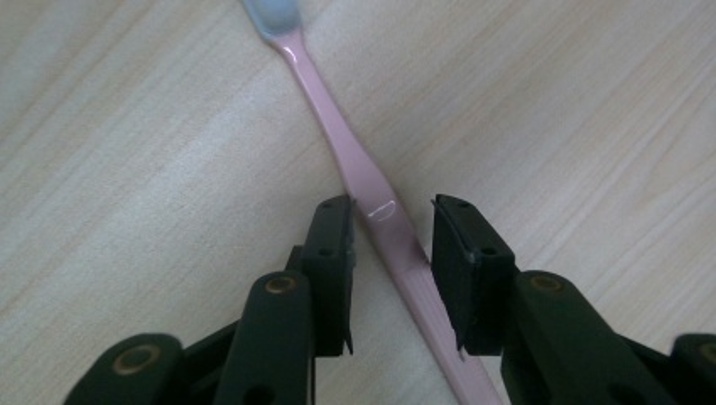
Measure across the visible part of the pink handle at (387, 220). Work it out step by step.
Physical span ≈ 1.2 cm
Opposite edges: (370, 229), (405, 211)
Apparent span = √((405 − 370)² + (229 − 211)²) = 39 px
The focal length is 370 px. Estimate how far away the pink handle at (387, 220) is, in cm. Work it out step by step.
Depth = focal length × physical span / apparent span = 370 × 1.2 / 39 = 11.4 cm
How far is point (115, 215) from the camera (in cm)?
10.3
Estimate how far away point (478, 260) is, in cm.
7.1
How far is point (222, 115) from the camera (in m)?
0.104
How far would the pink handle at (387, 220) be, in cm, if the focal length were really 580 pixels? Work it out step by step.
Depth = focal length × physical span / apparent span = 580 × 1.2 / 39 = 17.8 cm
